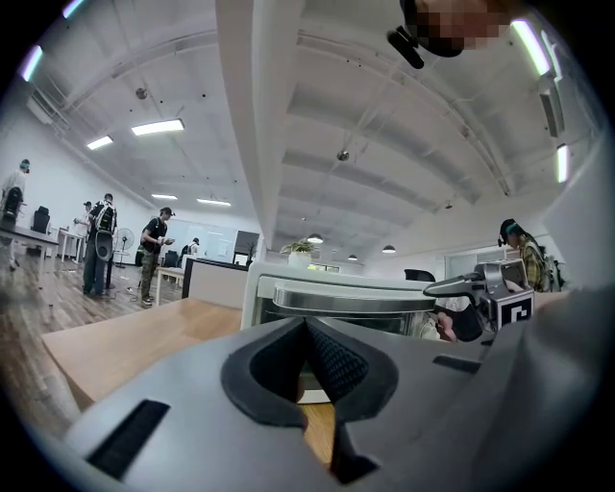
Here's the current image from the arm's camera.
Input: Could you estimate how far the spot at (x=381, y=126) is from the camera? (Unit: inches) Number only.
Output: 74.1
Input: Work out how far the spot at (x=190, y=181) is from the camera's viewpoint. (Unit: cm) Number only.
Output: 415.3
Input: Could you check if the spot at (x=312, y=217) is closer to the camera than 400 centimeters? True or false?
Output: False.
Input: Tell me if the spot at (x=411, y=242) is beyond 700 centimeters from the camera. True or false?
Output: False.
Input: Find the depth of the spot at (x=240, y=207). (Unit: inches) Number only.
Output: 202.2
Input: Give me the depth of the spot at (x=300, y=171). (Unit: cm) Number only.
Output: 358.1
